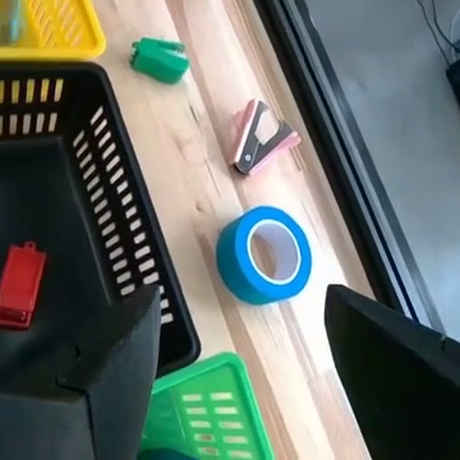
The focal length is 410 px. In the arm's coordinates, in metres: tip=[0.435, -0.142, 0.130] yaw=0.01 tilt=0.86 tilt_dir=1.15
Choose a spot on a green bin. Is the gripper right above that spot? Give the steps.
Green bin: at (202, 403)
Going straight down, the gripper lands at: (116, 354)
Offset right in the picture ≈ 0.042 m
Offset up in the picture ≈ -0.024 m
Picture right, in the arm's axes = (cos(yaw), sin(yaw)) = (cos(0.01), sin(0.01)) = (1.000, 0.010)
Picture up, in the arm's axes = (-sin(yaw), cos(yaw)) = (-0.010, 1.000)
Move = offset right × picture right + offset up × picture up = 0.042 × (1.000, 0.010) + (-0.024) × (-0.010, 1.000) = (0.042, -0.024) m
New position = tip + move = (0.435, -0.142) + (0.042, -0.024) = (0.477, -0.166) m
Distance to move = √(0.042² + (-0.024)²) = 0.048 m
Lined up (within 0.02 m)? 0.048 ≥ 0.02, so no
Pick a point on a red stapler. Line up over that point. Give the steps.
Red stapler: at (18, 284)
Going straight down, the gripper lands at: (116, 354)
Offset right in the picture ≈ -0.055 m
Offset up in the picture ≈ 0.025 m
Picture right, in the arm's axes = (cos(yaw), sin(yaw)) = (cos(0.01), sin(0.01)) = (1.000, 0.010)
Picture up, in the arm's axes = (-sin(yaw), cos(yaw)) = (-0.010, 1.000)
Move = offset right × picture right + offset up × picture up = -0.055 × (1.000, 0.010) + 0.025 × (-0.010, 1.000) = (-0.055, 0.024) m
New position = tip + move = (0.435, -0.142) + (-0.055, 0.024) = (0.380, -0.118) m
Distance to move = √((-0.055)² + 0.024²) = 0.060 m
Lined up before moving (within 0.02 m)? 0.060 ≥ 0.02, so no
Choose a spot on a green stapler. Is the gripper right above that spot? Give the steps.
Green stapler: at (160, 58)
Going straight down, the gripper lands at: (116, 354)
Offset right in the picture ≈ 0.006 m
Offset up in the picture ≈ 0.191 m
Picture right, in the arm's axes = (cos(yaw), sin(yaw)) = (cos(0.01), sin(0.01)) = (1.000, 0.010)
Picture up, in the arm's axes = (-sin(yaw), cos(yaw)) = (-0.010, 1.000)
Move = offset right × picture right + offset up × picture up = 0.006 × (1.000, 0.010) + 0.191 × (-0.010, 1.000) = (0.004, 0.191) m
New position = tip + move = (0.435, -0.142) + (0.004, 0.191) = (0.439, 0.049) m
Distance to move = √(0.004² + 0.191²) = 0.191 m
Lined up (within 0.02 m)? 0.191 ≥ 0.02, so no
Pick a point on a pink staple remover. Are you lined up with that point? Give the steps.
Pink staple remover: at (260, 136)
Going straight down, the gripper lands at: (116, 354)
Offset right in the picture ≈ 0.088 m
Offset up in the picture ≈ 0.157 m
Picture right, in the arm's axes = (cos(yaw), sin(yaw)) = (cos(0.01), sin(0.01)) = (1.000, 0.010)
Picture up, in the arm's axes = (-sin(yaw), cos(yaw)) = (-0.010, 1.000)
Move = offset right × picture right + offset up × picture up = 0.088 × (1.000, 0.010) + 0.157 × (-0.010, 1.000) = (0.086, 0.158) m
New position = tip + move = (0.435, -0.142) + (0.086, 0.158) = (0.521, 0.016) m
Distance to move = √(0.086² + 0.158²) = 0.180 m
Lined up (within 0.02 m)? 0.180 ≥ 0.02, so no
